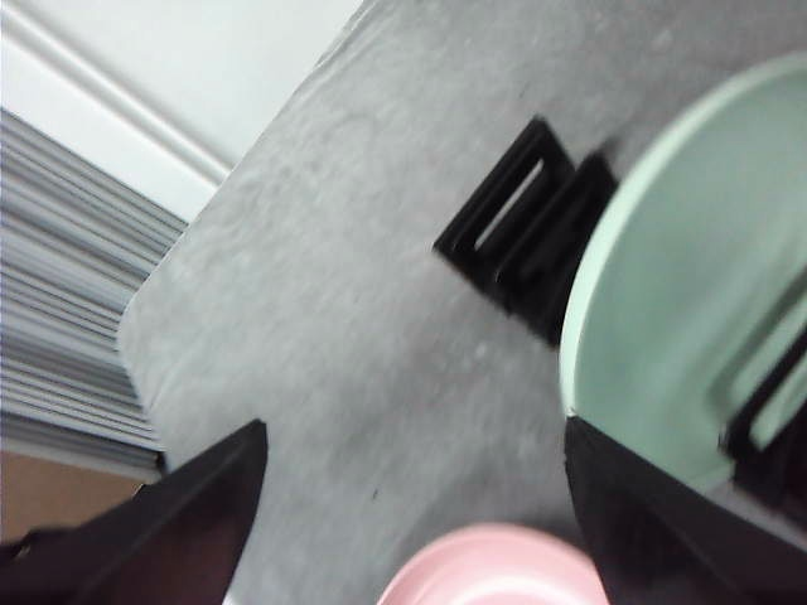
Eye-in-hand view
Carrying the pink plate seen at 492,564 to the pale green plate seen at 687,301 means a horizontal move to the right in the frame.
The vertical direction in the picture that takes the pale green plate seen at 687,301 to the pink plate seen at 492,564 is down.
